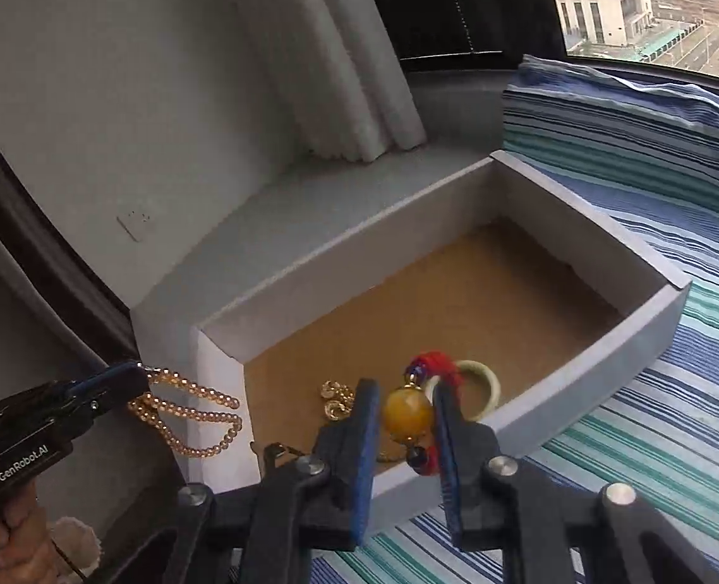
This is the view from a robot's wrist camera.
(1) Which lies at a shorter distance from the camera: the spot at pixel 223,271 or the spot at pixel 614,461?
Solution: The spot at pixel 614,461.
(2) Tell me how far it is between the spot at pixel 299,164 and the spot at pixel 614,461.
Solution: 94.6 cm.
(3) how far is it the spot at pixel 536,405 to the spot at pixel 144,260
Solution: 93.3 cm.
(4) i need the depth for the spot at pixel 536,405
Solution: 24.3 cm.
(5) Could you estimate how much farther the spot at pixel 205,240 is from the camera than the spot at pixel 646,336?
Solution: 67.2 cm.
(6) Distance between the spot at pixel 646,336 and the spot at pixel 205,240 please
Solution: 92.8 cm.
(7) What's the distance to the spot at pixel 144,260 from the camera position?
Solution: 87.4 cm.
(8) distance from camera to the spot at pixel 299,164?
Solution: 98.0 cm.
